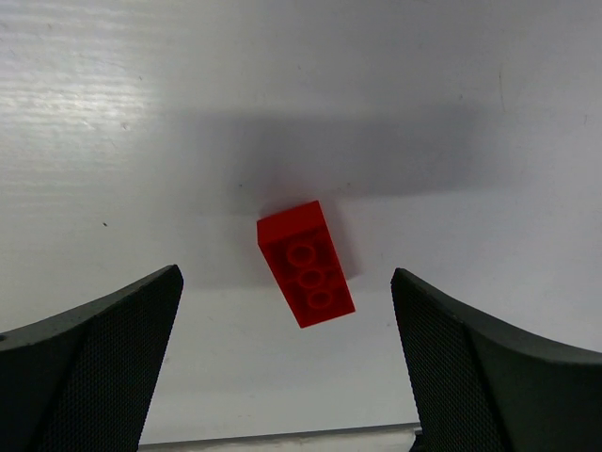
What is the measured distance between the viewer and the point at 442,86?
15.4 cm

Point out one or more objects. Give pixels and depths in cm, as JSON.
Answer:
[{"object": "red lego", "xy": [306, 264], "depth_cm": 17.3}, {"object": "white table", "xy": [489, 66], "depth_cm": 15.1}]

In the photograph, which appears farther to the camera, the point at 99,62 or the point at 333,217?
the point at 333,217

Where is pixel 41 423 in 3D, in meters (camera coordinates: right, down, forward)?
(-0.050, 0.038, 0.071)

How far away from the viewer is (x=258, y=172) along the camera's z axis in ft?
0.548

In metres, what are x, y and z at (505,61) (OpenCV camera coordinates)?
(0.085, -0.069, 0.151)

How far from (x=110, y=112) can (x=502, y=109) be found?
0.167 meters

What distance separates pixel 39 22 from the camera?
125mm

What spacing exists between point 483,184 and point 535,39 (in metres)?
0.066

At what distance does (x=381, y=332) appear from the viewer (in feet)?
0.803

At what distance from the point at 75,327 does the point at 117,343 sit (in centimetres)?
1.7

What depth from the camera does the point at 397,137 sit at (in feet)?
0.541

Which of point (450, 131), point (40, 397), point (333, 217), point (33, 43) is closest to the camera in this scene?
point (40, 397)

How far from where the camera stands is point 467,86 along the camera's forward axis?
6.10 inches

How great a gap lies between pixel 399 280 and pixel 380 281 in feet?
0.262

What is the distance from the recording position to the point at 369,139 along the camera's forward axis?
0.164 meters

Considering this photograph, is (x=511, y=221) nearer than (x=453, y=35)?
No

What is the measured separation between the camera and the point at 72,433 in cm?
8.0
